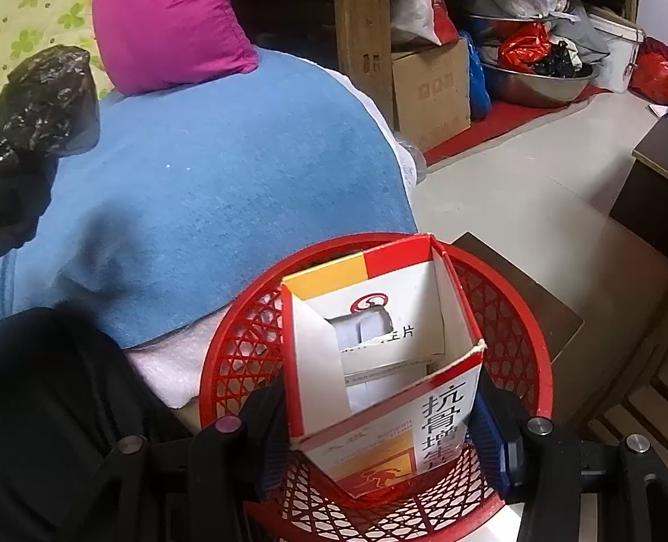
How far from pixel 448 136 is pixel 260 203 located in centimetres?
83.6

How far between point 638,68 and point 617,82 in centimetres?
15.4

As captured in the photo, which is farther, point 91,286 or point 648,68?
point 648,68

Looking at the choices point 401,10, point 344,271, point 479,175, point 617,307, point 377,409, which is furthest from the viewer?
point 479,175

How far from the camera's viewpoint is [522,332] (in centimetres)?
21.2

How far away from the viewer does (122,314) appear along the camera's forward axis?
235 millimetres

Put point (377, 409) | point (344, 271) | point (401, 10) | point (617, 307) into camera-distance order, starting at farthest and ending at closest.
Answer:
point (401, 10) > point (617, 307) > point (344, 271) > point (377, 409)

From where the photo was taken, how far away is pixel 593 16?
0.866m

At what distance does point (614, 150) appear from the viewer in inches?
32.21

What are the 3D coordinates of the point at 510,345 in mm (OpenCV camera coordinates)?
(127, 55, 227)

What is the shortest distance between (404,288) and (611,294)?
699 mm

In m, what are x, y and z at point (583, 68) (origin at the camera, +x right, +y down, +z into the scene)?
(0.894, -0.761, 0.878)

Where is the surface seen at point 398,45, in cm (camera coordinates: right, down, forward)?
(13.4, -52.9, 68.1)

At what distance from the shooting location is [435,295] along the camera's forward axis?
107 mm

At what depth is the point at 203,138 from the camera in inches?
12.68

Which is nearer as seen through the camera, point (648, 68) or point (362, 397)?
point (362, 397)

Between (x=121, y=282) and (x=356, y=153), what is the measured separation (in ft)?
0.772

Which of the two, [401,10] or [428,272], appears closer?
[428,272]

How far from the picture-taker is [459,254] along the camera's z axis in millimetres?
257

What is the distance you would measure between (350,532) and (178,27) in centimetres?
55.9

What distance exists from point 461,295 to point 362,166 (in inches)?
9.85

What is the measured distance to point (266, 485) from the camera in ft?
0.223

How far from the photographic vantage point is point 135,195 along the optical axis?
0.934 ft
